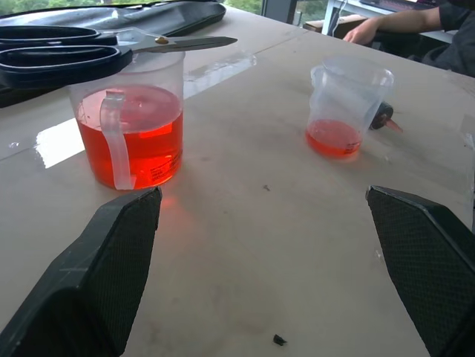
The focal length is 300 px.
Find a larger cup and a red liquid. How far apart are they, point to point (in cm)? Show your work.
Larger cup: pixel (352, 85), depth: about 26.2 cm
Red liquid: pixel (332, 137), depth: about 29.3 cm
Gap across the image: about 4.3 cm
Depth gap = 29.3 - 26.2 = 3.1 cm
Total distance = sqrt(gap across the image^2 + depth gap^2) = sqrt(4.3^2 + 3.1^2) = 5.3 cm
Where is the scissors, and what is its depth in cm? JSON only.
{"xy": [40, 56], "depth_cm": 15.2}
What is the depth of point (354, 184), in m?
0.271
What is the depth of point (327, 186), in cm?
26.5
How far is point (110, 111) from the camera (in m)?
0.178
